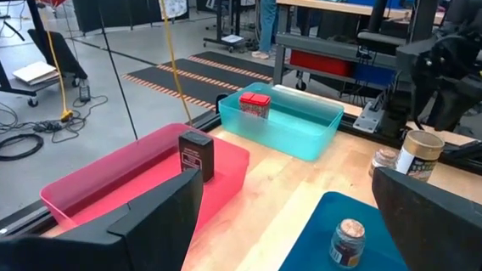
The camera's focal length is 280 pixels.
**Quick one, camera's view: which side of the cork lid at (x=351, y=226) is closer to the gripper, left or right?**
Left.

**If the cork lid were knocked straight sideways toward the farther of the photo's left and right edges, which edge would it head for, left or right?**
Left.

